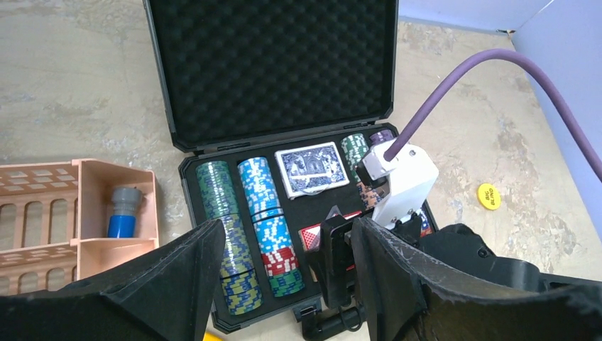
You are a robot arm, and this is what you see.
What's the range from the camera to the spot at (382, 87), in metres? Depth: 0.485m.
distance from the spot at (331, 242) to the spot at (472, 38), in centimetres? Close to 72.2cm.
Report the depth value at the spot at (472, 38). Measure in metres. It's 0.732m away.
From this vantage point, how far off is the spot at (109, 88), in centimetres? It's about 42.4cm away.
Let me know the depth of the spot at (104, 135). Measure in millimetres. That's 401mm.
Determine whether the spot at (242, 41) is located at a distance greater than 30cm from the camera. Yes.
